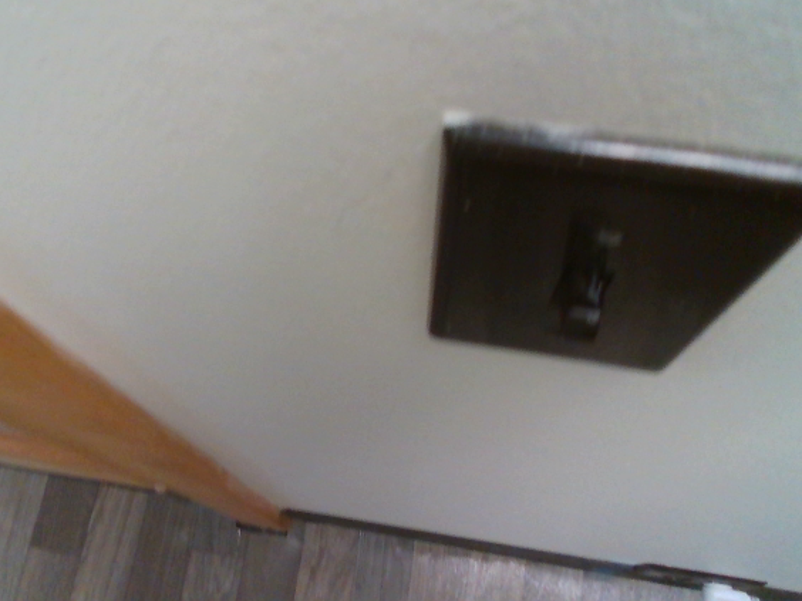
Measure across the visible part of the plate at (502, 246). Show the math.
Actual size ≈ 6.0 cm
Edge pixels: (438, 226), (763, 273)
Size in pixels = √((763 - 438)² + (273 - 226)²) = 328 px
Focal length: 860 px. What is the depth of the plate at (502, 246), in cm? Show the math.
Distance = focal length · actual size / size in pixels = 860 · 6.0 / 328 = 15.7 cm
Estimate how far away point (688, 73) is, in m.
0.117
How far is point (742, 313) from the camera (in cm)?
19.2
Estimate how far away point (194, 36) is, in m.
0.129
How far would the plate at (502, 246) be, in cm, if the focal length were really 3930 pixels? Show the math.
Distance = focal length · actual size / size in pixels = 3930 · 6.0 / 328 = 71.9 cm
